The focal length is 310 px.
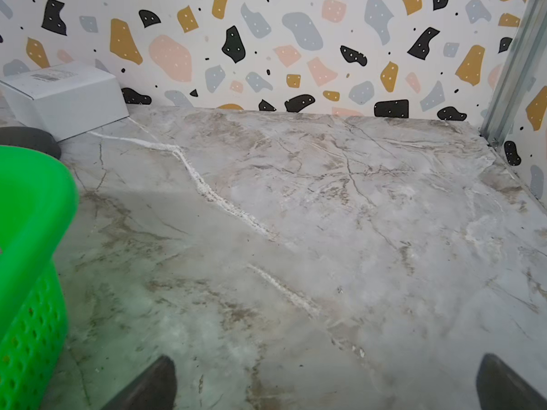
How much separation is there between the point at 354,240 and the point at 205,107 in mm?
344

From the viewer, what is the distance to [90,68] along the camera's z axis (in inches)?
17.54

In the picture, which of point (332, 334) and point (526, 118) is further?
point (526, 118)

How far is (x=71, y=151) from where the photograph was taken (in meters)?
0.394

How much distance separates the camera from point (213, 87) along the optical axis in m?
0.487

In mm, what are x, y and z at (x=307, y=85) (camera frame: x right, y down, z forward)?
(54, -172, 466)

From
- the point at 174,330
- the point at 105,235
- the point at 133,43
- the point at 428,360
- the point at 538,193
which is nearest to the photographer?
the point at 428,360

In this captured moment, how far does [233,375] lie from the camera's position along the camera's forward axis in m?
0.195

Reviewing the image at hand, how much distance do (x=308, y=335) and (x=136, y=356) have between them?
0.107 meters

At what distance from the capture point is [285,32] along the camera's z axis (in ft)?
1.399

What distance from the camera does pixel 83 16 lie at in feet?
1.486

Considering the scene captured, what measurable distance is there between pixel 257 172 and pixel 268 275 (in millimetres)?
137

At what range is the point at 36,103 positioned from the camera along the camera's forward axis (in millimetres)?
380

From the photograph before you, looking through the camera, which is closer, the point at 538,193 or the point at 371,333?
the point at 371,333

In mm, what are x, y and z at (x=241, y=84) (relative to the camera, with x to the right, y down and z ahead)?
(-44, -172, 479)

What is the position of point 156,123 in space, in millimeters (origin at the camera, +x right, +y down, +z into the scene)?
(-152, -103, 443)

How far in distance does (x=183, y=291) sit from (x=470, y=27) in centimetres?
47.3

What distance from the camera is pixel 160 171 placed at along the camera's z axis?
0.360 metres

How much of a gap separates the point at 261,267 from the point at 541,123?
42.6 cm

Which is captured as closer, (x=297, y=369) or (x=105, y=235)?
(x=297, y=369)

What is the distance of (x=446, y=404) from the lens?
0.169 m

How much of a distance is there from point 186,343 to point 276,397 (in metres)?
0.067

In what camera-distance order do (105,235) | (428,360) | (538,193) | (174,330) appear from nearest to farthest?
(428,360)
(174,330)
(105,235)
(538,193)
